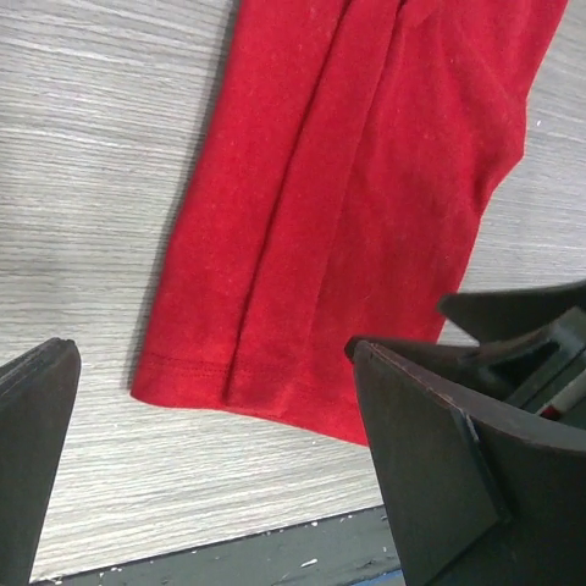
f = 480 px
- the red fabric seen at (366, 133) horizontal side vs hand: Right.
- axial distance tip to the red fabric seen at (366, 133): 6.6 inches.
